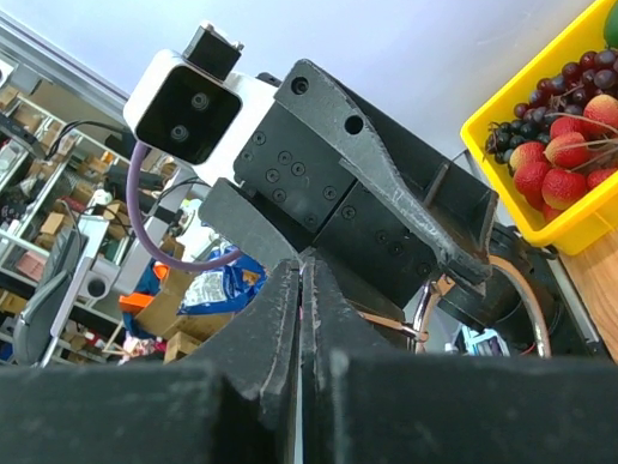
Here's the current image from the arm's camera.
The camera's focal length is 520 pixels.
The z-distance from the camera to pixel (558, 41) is 60.5 centimeters.
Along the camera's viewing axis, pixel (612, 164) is 49.1 centimeters out.
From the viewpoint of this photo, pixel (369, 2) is 61.7 centimeters away.
